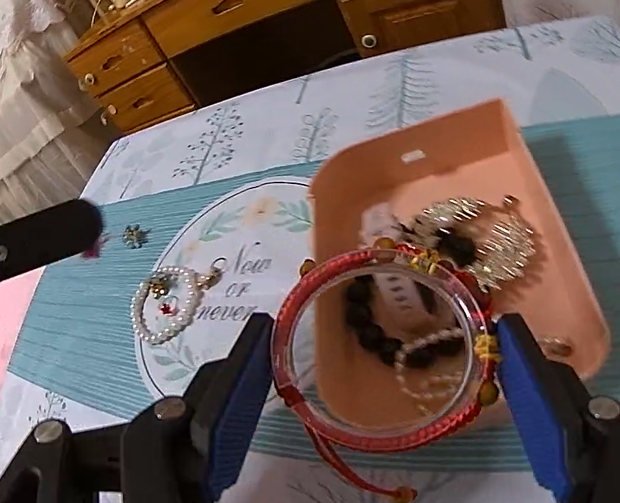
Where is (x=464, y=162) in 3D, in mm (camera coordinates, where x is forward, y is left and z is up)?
(279, -103, 59)

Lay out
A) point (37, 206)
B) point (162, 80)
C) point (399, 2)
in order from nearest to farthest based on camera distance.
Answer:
point (399, 2), point (162, 80), point (37, 206)

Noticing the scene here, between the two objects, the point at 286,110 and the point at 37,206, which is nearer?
the point at 286,110

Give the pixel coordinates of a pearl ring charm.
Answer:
(167,303)

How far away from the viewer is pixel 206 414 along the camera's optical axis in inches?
3.28

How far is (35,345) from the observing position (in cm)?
41.2

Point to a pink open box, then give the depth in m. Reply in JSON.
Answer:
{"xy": [556, 229], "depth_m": 0.188}

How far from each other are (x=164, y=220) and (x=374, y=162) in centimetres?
22.9

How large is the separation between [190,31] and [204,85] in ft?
0.719

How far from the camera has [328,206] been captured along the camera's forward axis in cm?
27.3

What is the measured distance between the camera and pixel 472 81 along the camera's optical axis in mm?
331

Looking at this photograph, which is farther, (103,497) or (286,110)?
(286,110)

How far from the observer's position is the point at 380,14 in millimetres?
860

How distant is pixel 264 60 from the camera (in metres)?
1.407

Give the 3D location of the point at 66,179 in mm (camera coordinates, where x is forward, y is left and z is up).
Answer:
(1383, 878, 228)

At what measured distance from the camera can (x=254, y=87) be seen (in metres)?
1.391

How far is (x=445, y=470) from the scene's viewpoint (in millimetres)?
188

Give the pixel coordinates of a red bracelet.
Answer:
(370, 434)

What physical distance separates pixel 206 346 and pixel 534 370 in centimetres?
25.0

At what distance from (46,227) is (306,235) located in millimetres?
203
